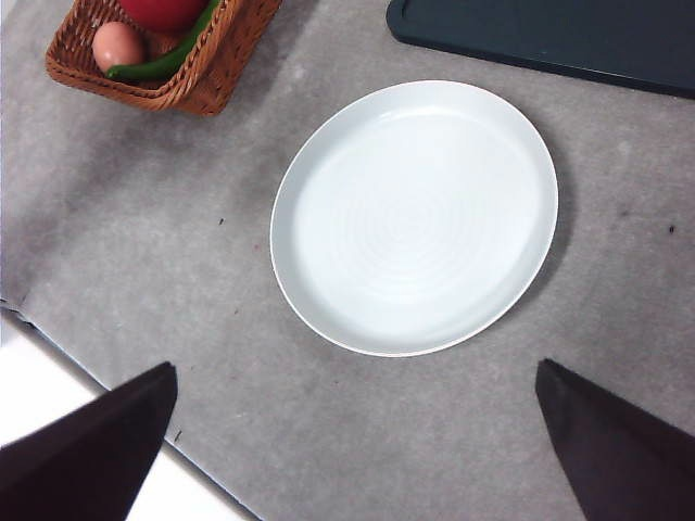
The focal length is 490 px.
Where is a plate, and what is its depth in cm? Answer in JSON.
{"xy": [412, 217], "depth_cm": 32.1}
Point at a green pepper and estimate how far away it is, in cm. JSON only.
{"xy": [168, 60], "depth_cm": 40.8}
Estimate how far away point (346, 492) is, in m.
0.284
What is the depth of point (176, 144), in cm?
43.5
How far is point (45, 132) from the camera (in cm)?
51.6
